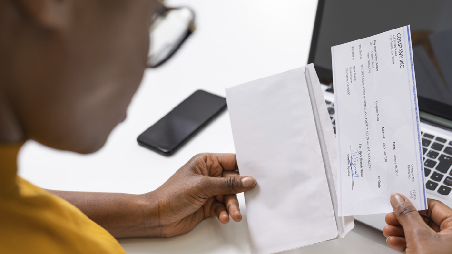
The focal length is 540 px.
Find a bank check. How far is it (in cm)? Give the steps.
Position in the image: (377, 123)
Edge pixels: (376, 35), (379, 212)
Span in the image = √((379 − 376)² + (212 − 35)²) = 177 px
Physical span ≈ 19.6 cm
Distance from the camera = focal length × physical span / span in the image = 540 × 19.6 / 177 = 59.8 cm
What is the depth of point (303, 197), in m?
0.65
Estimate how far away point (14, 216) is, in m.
0.48
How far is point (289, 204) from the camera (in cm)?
64.9
